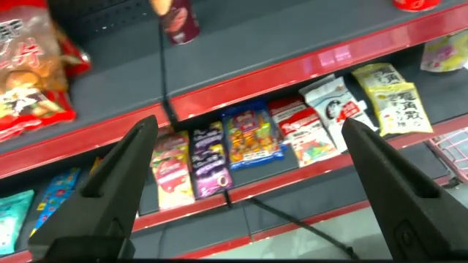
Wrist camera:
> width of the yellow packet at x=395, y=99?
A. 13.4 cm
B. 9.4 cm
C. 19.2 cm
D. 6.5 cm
A.
